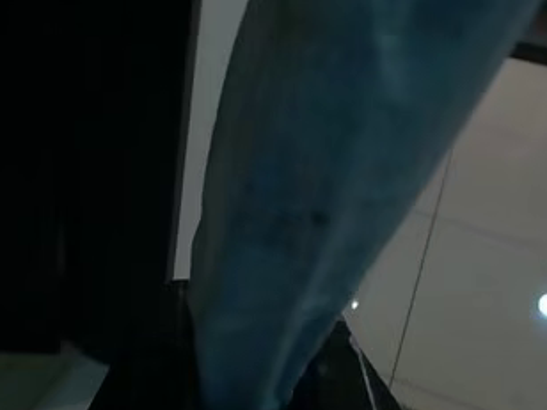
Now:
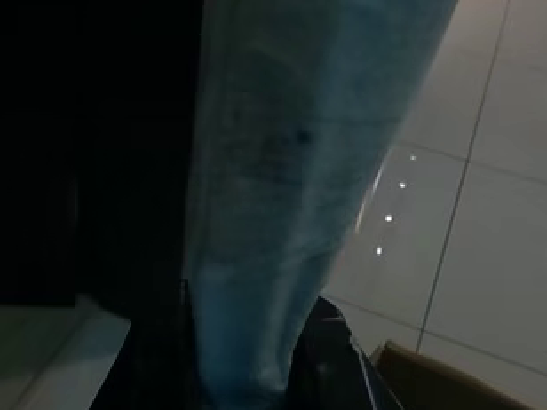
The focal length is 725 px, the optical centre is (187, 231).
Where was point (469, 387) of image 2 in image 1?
out of view
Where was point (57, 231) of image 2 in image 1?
[44, 279]
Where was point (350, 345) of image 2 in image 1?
on the gripper
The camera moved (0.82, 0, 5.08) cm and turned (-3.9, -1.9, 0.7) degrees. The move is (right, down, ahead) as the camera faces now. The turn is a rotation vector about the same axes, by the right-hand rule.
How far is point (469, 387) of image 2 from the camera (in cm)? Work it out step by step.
Match in image 1: out of view, so can't triangulate
Estimated depth: about 76.7 cm
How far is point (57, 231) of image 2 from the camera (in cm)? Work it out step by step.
Match in image 1: (44, 279)
Lens distortion: small
Corrected for the turn = (44, 279) rotated by (3.9, 1.9, -0.7) degrees = (69, 231)
Parallax in x = 69 - 57 = 12 px
Pixels from centre = 69 - 187 = -118 px
Depth = (focal length * move right - pixels from centre * move ahead) / parallax = (725 * 0.82 - (-118) * 5.08) / 12 = (594.5 - (-599.44)) / 12 = 1193.94 / 12 = 99.5 cm
